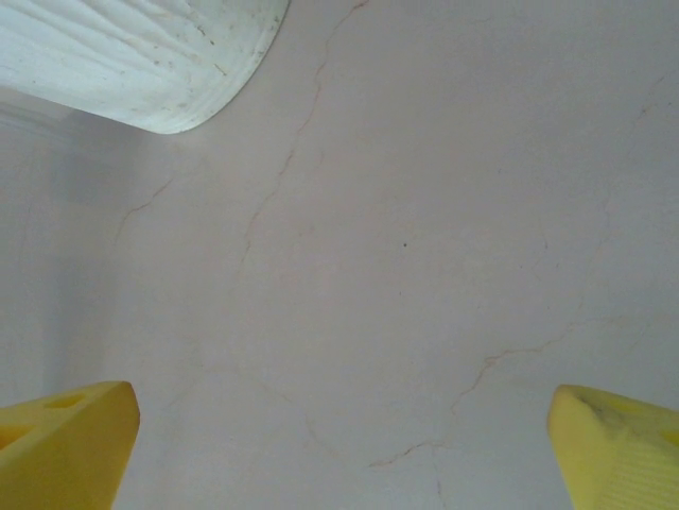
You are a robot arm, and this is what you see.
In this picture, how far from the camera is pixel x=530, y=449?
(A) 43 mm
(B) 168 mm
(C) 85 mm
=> B
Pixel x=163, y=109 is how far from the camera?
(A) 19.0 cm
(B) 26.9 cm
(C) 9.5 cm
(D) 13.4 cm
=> B
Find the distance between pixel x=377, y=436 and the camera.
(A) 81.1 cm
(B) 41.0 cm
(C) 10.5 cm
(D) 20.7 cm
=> D
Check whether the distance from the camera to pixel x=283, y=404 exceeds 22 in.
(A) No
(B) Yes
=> A
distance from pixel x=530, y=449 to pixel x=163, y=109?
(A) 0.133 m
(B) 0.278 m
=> B
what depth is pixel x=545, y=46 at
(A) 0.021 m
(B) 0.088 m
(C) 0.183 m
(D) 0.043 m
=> C
